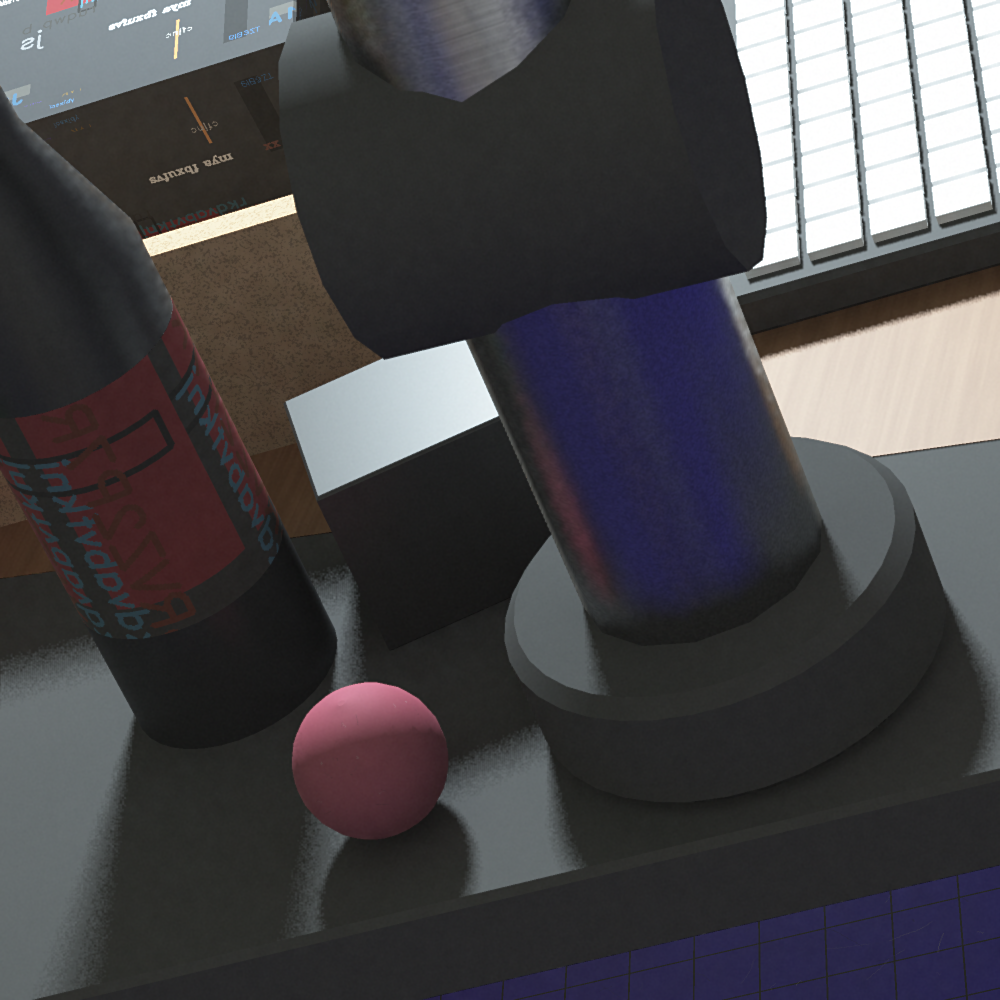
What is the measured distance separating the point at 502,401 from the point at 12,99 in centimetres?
36.5

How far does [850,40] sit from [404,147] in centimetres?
36.1

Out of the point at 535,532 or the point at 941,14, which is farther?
the point at 941,14

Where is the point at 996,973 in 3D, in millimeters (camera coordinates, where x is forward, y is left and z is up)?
(1849, -261, -249)

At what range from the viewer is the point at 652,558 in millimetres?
838

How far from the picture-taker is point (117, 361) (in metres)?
0.887

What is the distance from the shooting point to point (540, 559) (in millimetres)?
903

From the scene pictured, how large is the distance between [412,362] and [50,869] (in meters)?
0.169

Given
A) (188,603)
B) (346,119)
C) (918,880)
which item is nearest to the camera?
(346,119)

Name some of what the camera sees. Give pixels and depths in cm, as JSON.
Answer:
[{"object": "cube", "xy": [419, 488], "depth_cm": 93.1}]

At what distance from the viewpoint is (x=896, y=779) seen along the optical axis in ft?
2.757

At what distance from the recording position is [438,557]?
0.943 meters

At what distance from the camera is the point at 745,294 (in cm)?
100.9

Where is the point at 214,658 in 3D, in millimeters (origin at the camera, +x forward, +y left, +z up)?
(934, 76, -42)

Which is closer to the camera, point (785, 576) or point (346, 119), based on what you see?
point (346, 119)

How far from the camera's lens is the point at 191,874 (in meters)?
0.909

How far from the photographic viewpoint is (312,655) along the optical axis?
0.953 meters

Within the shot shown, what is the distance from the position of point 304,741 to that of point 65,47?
355 millimetres
